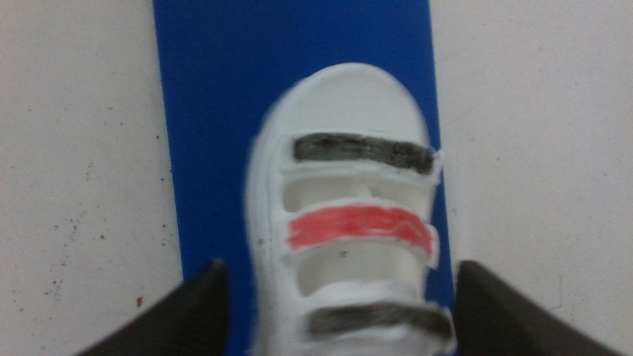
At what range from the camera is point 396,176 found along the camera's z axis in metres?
0.103

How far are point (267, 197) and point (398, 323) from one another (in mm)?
40

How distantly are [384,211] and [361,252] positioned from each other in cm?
1.0

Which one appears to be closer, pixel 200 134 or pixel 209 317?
pixel 209 317

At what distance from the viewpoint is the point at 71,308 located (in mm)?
133

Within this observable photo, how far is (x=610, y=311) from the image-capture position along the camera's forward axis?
20.2cm

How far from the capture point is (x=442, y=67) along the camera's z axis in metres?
0.173

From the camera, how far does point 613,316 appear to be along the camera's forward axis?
7.99 inches

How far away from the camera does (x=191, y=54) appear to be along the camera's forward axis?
141 mm

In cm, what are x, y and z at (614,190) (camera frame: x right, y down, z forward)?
(14.3, 0.5, 21.1)

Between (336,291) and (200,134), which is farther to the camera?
(200,134)

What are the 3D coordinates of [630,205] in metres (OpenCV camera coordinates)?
(0.154, 0.012, 0.214)

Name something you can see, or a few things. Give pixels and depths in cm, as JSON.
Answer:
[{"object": "blue mat", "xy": [219, 109], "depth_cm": 14.2}, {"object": "white sneaker", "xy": [345, 214], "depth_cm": 9.5}]

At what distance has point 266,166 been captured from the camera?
0.107 meters

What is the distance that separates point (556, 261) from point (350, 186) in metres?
0.139

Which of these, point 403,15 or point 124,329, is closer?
point 124,329

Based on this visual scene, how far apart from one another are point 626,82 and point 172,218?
0.707 ft

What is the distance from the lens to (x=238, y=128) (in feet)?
0.470
